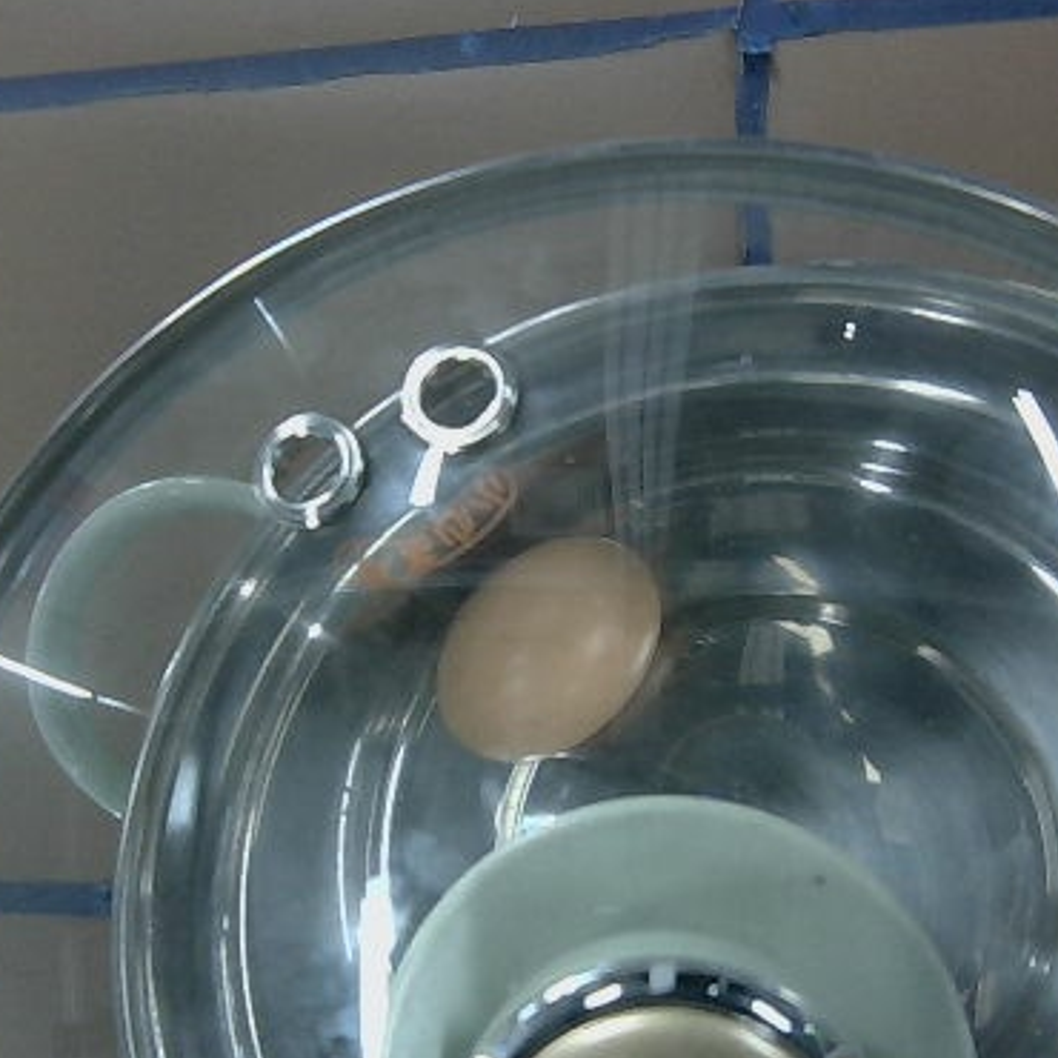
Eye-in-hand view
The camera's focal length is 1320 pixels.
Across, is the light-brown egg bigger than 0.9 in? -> yes
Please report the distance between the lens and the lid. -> 9 in
